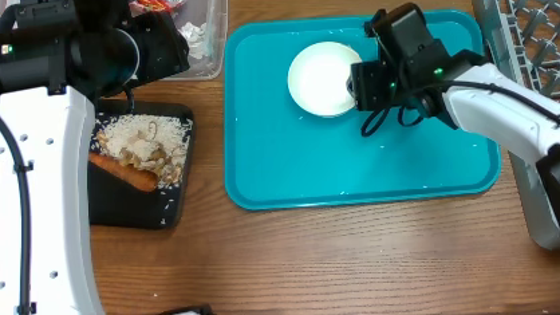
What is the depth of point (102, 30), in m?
0.581
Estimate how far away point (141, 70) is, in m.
0.624
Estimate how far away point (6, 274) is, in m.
0.399
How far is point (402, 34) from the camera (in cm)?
70.7
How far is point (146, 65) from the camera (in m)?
0.631
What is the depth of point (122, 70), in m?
0.585
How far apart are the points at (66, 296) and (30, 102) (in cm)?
14.1
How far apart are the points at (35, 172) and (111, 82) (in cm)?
18.2
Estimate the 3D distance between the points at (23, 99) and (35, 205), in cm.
8.0
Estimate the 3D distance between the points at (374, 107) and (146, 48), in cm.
31.5
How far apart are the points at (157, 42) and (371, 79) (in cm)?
29.9
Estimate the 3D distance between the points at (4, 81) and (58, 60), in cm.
4.0
